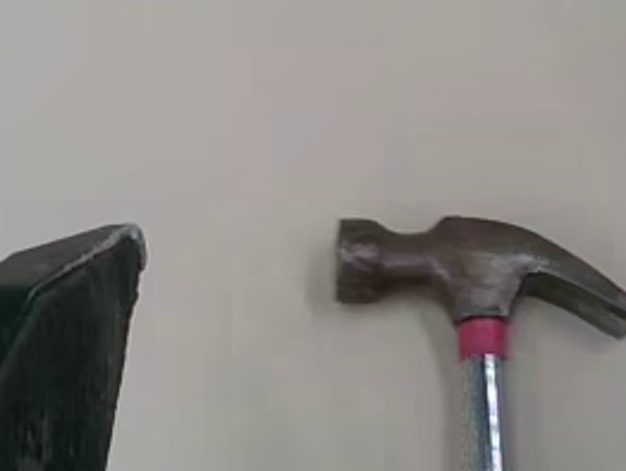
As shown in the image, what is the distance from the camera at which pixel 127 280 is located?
10.1 centimetres

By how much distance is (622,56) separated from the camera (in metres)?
0.269

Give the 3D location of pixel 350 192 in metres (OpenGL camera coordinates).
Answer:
(0.010, 0.012, -0.255)

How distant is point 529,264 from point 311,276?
0.056 metres

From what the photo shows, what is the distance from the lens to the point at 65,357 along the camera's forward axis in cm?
8.1

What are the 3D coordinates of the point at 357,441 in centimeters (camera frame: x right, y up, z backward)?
(1.1, -4.8, -22.7)

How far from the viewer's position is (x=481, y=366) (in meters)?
0.223

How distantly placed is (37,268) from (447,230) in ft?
0.524

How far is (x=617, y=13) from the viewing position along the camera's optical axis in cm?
27.6

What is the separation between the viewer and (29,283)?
7.9 centimetres

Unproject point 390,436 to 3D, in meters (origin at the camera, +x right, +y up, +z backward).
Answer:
(0.019, -0.047, -0.228)

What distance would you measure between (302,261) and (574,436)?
8.0 cm

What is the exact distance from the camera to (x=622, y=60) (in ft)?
0.879

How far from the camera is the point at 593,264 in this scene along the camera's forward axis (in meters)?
0.243

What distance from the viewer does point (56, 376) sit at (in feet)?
0.258
